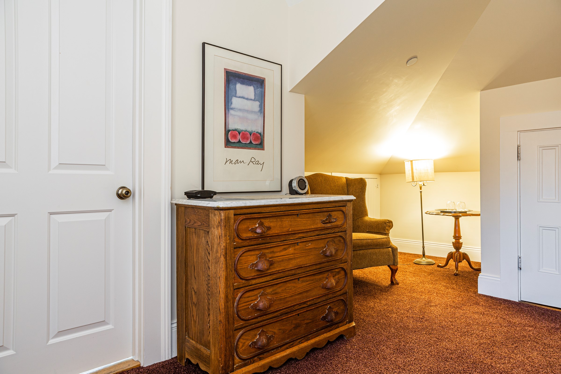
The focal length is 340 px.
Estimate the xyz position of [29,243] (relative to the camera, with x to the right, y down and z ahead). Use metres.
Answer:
(-1.11, 0.25, 1.51)

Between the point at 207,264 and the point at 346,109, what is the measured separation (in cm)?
201

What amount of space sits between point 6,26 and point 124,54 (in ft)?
1.55

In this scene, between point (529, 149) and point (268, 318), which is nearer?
point (268, 318)

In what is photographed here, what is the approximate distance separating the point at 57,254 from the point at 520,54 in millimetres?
3310

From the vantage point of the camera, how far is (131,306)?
178 cm

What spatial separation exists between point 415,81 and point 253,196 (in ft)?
6.63

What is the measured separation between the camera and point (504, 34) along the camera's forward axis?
2.56 metres

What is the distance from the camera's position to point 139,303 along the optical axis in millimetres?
1748

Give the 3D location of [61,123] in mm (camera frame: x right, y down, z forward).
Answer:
(-1020, -296, 1593)

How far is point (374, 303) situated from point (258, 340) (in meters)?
1.36

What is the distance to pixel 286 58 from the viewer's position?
2.46 metres

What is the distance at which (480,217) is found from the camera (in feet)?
12.9

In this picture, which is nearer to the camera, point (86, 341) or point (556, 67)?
point (86, 341)

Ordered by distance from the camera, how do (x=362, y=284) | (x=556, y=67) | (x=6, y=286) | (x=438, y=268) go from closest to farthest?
(x=6, y=286) → (x=556, y=67) → (x=362, y=284) → (x=438, y=268)

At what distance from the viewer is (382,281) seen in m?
3.33

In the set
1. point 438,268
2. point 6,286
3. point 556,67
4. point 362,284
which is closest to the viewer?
point 6,286

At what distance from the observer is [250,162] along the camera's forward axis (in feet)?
7.25

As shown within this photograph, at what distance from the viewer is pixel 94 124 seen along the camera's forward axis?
168cm

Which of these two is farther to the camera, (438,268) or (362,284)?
(438,268)

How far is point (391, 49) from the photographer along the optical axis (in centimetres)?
249

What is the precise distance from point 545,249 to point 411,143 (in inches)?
71.6

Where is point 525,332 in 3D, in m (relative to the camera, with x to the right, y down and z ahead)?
(1.55, 0.92, 2.17)
